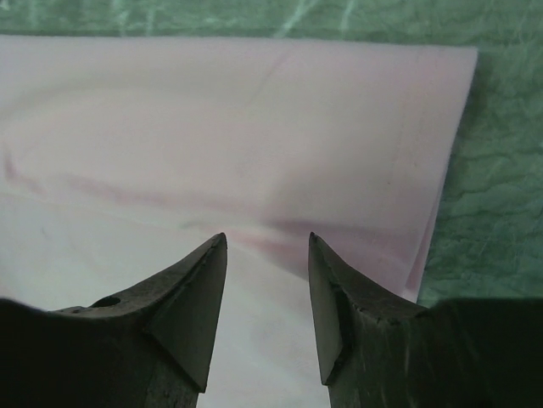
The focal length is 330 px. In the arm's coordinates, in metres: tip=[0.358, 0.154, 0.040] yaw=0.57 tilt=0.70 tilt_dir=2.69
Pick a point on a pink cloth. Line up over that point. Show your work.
Pink cloth: pixel (148, 146)
Spot straight below the gripper: (289, 224)
Offset right in the image: about -0.088 m
Offset up in the image: about 0.036 m
Image right, in the arm's axes = (cos(yaw), sin(yaw)) = (cos(0.57), sin(0.57)) = (0.842, 0.540)
Image up, in the arm's axes = (-sin(yaw), cos(yaw)) = (-0.540, 0.842)
Move = offset right * image right + offset up * image up = -0.088 * (0.842, 0.540) + 0.036 * (-0.540, 0.842) = (-0.094, -0.017) m
Target = tip + move = (0.358, 0.154) + (-0.094, -0.017) = (0.264, 0.137) m
Distance to move = sqrt((-0.094)^2 + (-0.017)^2) = 0.096 m
Lined up already (within 0.02 m)? 0.096 >= 0.02, so no
